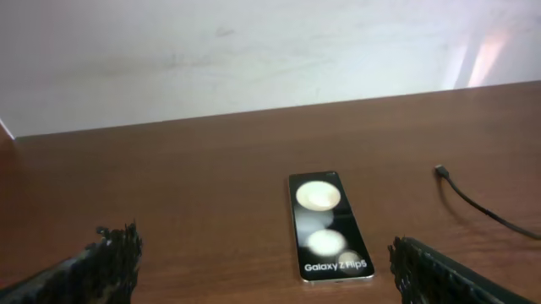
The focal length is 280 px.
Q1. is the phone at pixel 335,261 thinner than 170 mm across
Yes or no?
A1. Yes.

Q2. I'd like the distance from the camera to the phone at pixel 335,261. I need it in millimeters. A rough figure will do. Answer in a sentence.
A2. The camera depth at the phone at pixel 335,261 is 271 mm.

